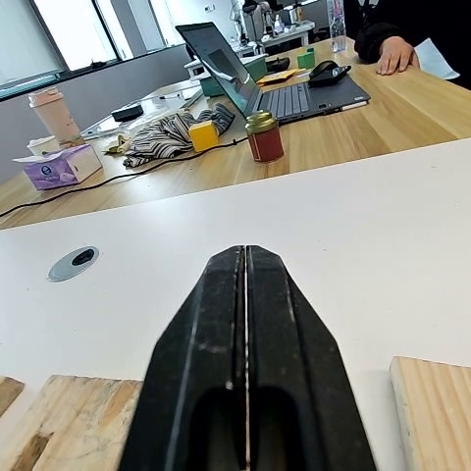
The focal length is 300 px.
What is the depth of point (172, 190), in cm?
51.0
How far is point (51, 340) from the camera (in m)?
0.260
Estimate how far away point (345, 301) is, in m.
0.212
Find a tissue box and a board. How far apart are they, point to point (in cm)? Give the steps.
Tissue box: at (68, 167), depth ≈ 65.6 cm
Board: at (451, 429), depth ≈ 12.3 cm
Offset in the image plane ≈ 52.7 cm
Depth offset = 65.6 − 12.3 = 53.3 cm
Total distance = √(offset in the image plane² + depth offset²) = √(52.7² + 53.3²) = 75.0 cm
